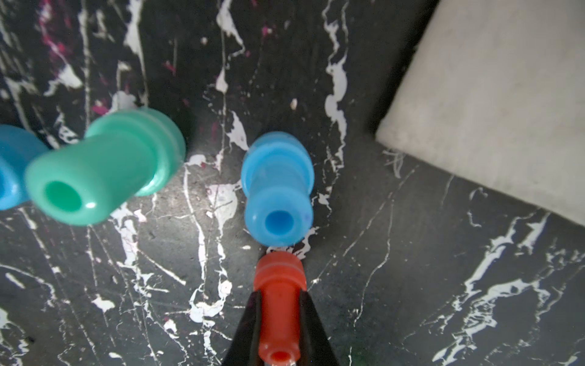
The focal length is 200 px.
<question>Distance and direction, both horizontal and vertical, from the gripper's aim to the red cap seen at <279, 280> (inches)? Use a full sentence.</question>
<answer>To aim the arm at the red cap seen at <279, 280>, jog it 0.1 inches to the left and 0.5 inches up.</answer>
